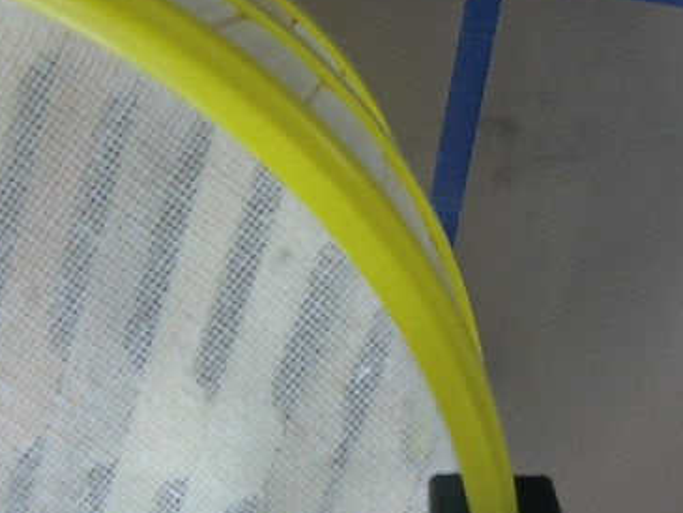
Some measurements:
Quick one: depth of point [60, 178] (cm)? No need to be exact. 16
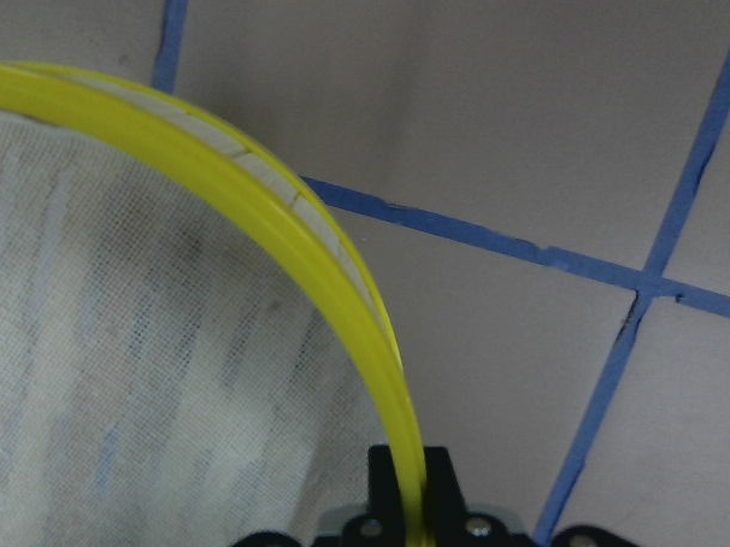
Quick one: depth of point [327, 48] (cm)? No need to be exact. 24
